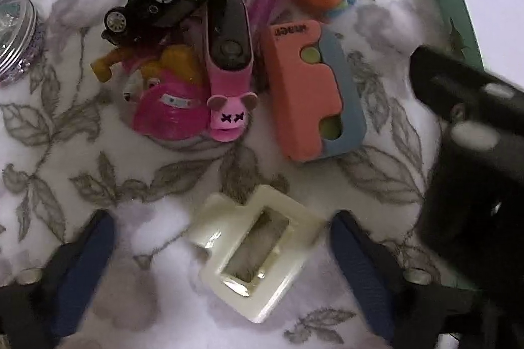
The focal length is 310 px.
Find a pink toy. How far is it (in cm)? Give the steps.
Location: (228, 42)
Opposite edges: (206, 67), (252, 65)
Apparent span = sqrt((252 - 206)^2 + (67 - 65)^2) = 46 px
Physical span ≈ 1.8 cm
Depth = focal length * physical span / apparent span = 310 * 1.8 / 46 = 12.1 cm
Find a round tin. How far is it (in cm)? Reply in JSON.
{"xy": [1, 45], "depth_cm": 16.7}
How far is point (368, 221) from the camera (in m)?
0.138
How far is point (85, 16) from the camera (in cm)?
19.3
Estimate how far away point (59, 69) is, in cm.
18.4
